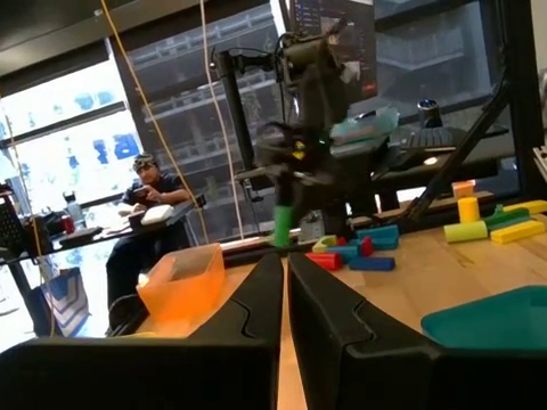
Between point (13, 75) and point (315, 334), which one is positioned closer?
point (315, 334)

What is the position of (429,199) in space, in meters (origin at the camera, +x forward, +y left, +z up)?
(0.768, -0.310, 0.010)

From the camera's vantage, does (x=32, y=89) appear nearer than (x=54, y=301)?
No

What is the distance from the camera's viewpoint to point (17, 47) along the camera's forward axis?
296.0 cm

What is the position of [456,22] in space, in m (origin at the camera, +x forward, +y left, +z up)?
(3.101, -1.465, 1.473)

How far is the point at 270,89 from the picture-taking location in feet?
10.008

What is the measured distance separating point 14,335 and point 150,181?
178.9cm

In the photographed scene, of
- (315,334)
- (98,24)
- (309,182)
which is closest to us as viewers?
(315,334)

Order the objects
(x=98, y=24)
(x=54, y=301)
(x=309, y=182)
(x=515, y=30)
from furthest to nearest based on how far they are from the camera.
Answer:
(x=98, y=24) > (x=54, y=301) > (x=515, y=30) > (x=309, y=182)

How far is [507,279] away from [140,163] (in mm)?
2595

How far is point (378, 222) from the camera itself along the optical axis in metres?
0.780

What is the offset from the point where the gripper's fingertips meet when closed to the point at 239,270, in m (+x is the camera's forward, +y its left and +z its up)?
(0.648, 0.071, -0.115)

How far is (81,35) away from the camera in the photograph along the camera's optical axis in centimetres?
296.0

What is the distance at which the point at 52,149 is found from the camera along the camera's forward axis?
3264mm

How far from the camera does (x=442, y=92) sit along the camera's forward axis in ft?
10.521

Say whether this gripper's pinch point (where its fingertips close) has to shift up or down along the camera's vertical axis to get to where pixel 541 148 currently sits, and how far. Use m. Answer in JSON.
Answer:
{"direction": "up", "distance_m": 0.119}

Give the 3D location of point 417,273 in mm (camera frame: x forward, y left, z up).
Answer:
(573, -215, -104)

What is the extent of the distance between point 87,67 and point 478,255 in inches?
136.71

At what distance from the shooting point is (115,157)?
329.3cm

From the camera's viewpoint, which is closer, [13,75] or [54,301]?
[54,301]

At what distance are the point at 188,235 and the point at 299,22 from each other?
1.774 m

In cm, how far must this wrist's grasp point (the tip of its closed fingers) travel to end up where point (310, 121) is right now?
40.6

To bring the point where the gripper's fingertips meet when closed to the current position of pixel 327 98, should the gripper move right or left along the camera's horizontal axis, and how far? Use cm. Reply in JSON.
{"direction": "right", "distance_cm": 6.7}

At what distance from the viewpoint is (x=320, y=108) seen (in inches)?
18.93

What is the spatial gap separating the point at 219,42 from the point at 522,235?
9.818 feet

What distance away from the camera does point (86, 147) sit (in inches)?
128.77

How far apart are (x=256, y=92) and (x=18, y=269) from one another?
7.515 ft
